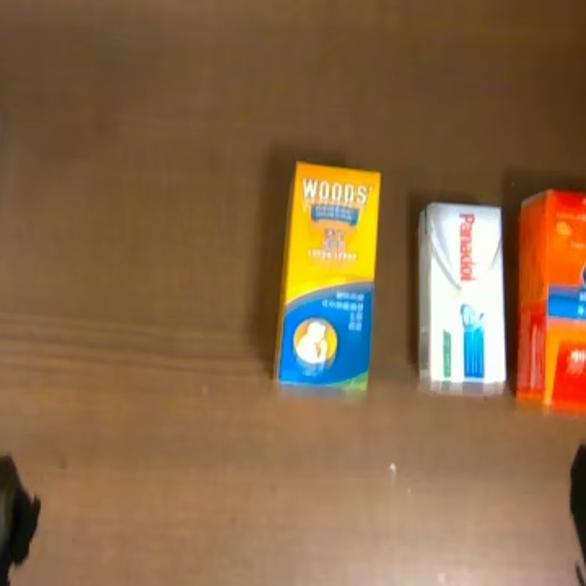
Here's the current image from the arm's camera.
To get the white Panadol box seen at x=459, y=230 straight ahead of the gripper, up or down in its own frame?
Down.
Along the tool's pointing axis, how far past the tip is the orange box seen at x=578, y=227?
Approximately 0.273 meters.
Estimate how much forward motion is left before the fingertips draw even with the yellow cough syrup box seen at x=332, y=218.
Approximately 0.257 meters.
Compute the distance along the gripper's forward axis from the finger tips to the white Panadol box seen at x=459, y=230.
Approximately 0.279 meters.
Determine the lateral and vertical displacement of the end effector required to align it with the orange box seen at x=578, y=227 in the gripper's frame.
Right 0.204 meters and down 0.037 meters.
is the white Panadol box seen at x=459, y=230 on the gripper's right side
Yes.
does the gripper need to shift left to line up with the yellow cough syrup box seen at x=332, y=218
No.
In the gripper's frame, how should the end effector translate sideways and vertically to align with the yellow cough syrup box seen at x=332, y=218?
Right 0.035 meters and down 0.028 meters.
